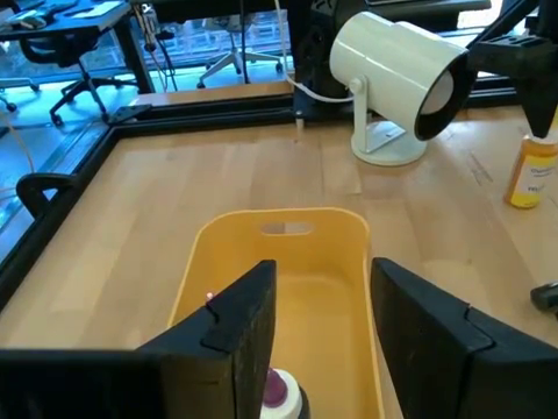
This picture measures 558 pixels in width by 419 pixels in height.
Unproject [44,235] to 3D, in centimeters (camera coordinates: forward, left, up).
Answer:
(47.4, 29.1, -3.3)

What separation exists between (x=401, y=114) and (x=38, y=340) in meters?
0.448

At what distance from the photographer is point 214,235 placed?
1.129 ft

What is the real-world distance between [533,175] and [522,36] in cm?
14.5

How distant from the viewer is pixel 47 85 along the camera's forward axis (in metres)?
3.905

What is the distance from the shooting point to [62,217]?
0.507 m

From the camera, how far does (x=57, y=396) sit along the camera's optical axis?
1.48 inches

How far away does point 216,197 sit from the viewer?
1.654 feet

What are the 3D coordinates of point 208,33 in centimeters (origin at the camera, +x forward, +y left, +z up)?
(350.5, 64.8, 162.4)

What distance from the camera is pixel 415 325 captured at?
0.076 metres

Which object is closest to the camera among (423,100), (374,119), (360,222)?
(360,222)

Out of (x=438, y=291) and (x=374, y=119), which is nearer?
(x=438, y=291)

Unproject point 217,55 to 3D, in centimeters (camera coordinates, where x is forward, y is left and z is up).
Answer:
(351.7, 56.4, 142.5)

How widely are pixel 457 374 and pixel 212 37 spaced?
3.856 metres

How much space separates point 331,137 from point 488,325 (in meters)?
0.537

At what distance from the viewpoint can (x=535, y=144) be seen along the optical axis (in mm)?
369

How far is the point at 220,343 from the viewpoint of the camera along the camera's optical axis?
61 mm

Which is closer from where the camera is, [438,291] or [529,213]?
[438,291]

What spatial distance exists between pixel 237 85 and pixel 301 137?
23.4 centimetres

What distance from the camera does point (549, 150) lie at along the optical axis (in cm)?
36.3

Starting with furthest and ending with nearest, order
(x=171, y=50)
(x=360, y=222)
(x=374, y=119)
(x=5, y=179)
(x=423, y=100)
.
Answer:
(x=171, y=50)
(x=5, y=179)
(x=374, y=119)
(x=423, y=100)
(x=360, y=222)

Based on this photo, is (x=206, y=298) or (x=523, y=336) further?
(x=206, y=298)

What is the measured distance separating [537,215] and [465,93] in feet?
0.533
